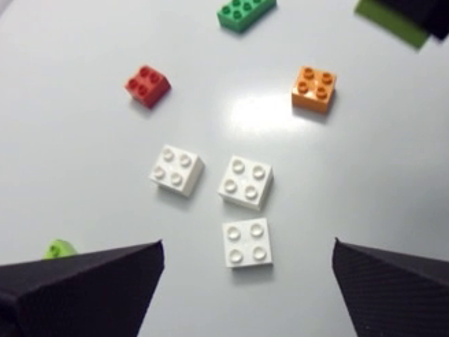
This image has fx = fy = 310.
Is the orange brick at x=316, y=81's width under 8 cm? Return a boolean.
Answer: True
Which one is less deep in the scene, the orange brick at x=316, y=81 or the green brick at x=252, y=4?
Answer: When the orange brick at x=316, y=81 and the green brick at x=252, y=4 are compared by distance to the camera, the closer is the orange brick.
